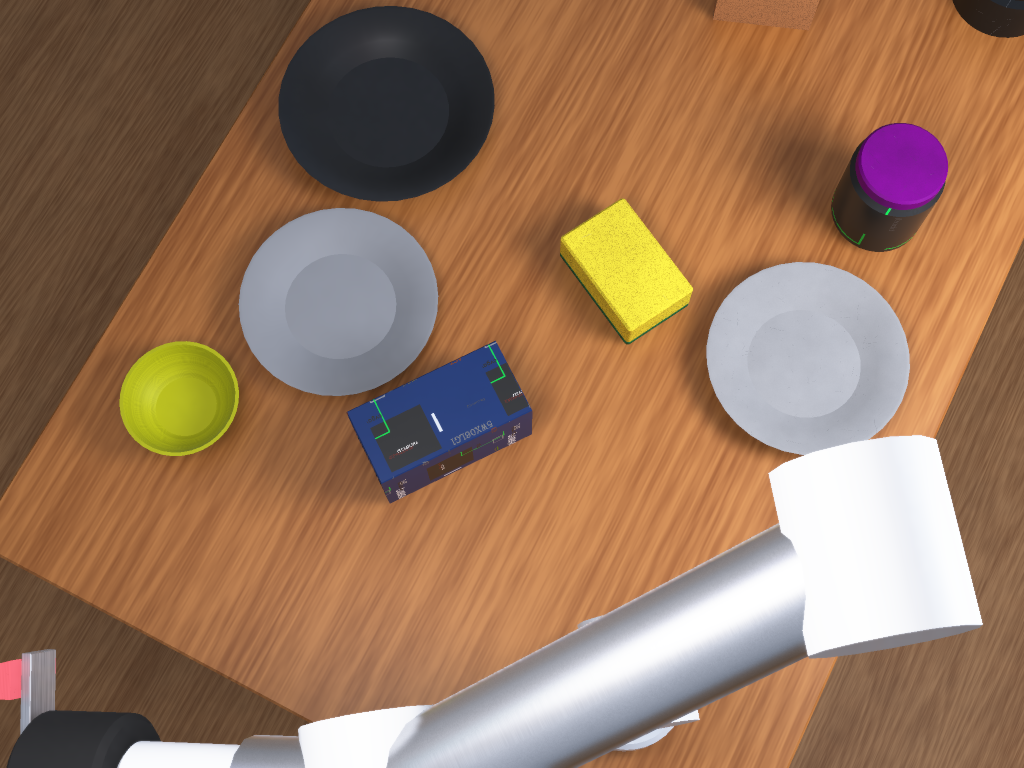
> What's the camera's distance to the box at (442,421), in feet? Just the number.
3.8
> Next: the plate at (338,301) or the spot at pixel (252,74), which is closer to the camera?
plate at (338,301)
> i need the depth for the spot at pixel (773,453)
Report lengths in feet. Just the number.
4.0
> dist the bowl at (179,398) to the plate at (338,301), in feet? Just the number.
0.5
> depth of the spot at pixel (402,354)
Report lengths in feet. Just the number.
4.0
